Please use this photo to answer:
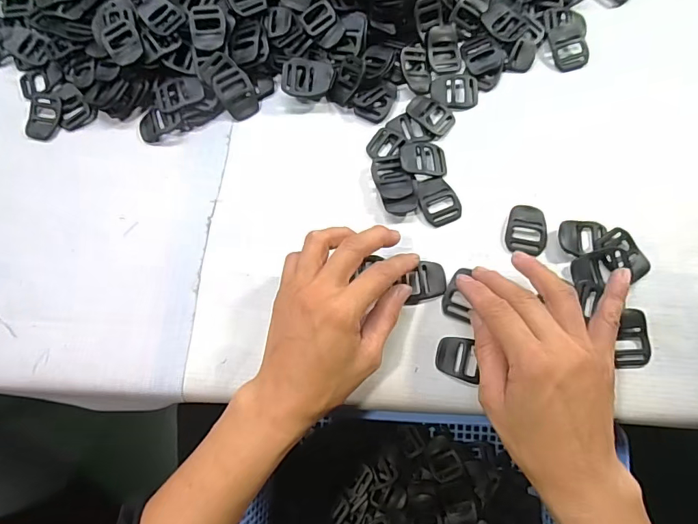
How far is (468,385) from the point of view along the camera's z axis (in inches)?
11.73

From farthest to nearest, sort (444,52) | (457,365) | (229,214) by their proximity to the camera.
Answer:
(444,52) → (229,214) → (457,365)

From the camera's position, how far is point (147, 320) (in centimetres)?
31.8

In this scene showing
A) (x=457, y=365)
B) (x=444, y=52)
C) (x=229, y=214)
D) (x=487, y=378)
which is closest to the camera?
(x=487, y=378)

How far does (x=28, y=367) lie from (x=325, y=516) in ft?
0.90

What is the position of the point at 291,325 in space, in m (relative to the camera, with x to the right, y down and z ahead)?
(-0.035, 0.039, 0.267)

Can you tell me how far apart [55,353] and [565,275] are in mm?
374

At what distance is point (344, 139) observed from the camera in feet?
1.19

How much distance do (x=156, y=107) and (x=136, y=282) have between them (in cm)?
14.8

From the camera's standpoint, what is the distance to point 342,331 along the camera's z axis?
0.26 metres

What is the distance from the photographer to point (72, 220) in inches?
13.59

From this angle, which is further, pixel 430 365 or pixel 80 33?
pixel 80 33

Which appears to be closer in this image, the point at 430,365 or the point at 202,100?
the point at 430,365

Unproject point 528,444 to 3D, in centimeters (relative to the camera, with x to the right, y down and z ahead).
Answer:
(9.9, 10.1, 24.3)

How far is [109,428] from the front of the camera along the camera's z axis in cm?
91.3

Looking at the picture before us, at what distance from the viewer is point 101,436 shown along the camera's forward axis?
0.90 meters

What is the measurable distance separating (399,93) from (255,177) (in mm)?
140

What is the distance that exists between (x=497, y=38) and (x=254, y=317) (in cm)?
30.5

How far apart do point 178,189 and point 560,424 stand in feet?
1.02

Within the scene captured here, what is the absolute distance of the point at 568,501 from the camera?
0.773 ft

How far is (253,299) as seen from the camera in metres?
0.32

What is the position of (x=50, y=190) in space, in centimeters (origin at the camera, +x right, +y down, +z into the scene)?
(-24.6, -5.9, 35.8)

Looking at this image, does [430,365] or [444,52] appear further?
[444,52]
